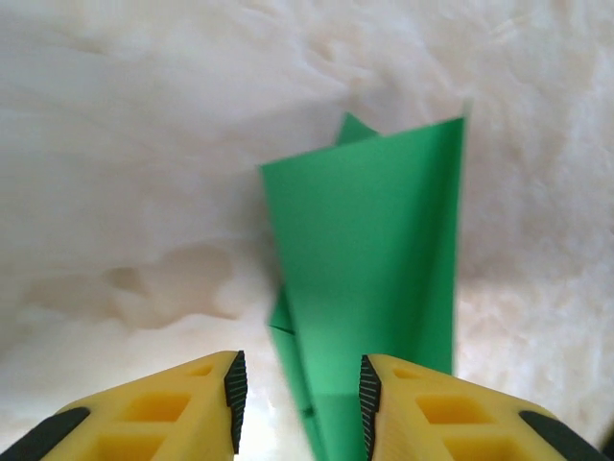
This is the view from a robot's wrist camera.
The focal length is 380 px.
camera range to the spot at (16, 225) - 10.1 cm
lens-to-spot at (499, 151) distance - 22.6 cm
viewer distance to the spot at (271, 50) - 14.3 cm
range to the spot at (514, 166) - 23.5 cm
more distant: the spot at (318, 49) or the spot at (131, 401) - The spot at (318, 49)
